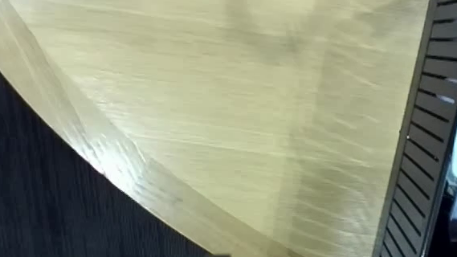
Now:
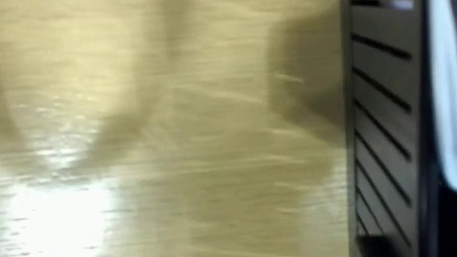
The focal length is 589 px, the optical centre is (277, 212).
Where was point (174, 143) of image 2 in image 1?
[310, 141]
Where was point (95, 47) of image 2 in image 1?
[285, 84]
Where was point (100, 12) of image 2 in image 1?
[293, 67]
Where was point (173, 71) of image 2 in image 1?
[320, 104]
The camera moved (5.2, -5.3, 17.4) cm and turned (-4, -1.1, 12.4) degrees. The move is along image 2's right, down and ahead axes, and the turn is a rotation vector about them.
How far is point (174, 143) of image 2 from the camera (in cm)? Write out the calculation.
Same point in image 1: (310, 141)
Lens distortion: small
Corrected for the turn = (310, 141) rotated by (4, 1.1, -12.4) degrees = (301, 92)
Parallax in x = 301 - 174 = 127 px
Pixels from centre = 301 - 277 = 24 px
Depth = (focal length * move right - pixels from centre * move ahead) / parallax = (589 * 5.2 - 24 * 17.4) / 127 = (3062.8 - 417.6) / 127 = 2645.2 / 127 = 20.8 cm
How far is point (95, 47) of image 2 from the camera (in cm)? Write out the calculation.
Same point in image 1: (285, 84)
Lens distortion: small
Corrected for the turn = (285, 84) rotated by (4, 1.1, -12.4) degrees = (264, 41)
Parallax in x = 264 - 95 = 169 px
Pixels from centre = 264 - 277 = -13 px
Depth = (focal length * move right - pixels from centre * move ahead) / parallax = (589 * 5.2 - (-13) * 17.4) / 169 = (3062.8 - (-226.2)) / 169 = 3289 / 169 = 19.5 cm
